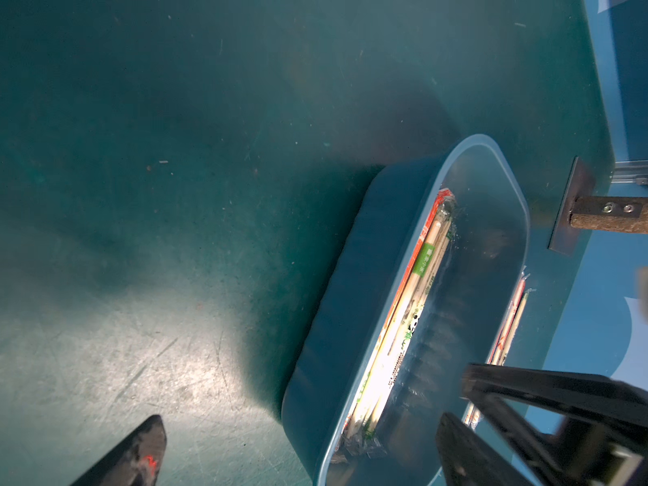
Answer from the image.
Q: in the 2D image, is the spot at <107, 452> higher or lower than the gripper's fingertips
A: The spot at <107, 452> is lower in the 2D image.
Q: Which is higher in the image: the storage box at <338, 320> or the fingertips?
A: In the image, the storage box at <338, 320> appears higher than the fingertips.
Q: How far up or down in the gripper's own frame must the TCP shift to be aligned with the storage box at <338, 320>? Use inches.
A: It's 1.0 inches down.
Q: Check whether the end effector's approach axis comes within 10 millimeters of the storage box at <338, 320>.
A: no
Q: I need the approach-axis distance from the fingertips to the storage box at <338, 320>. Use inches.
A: That'd be 2.8 inches.
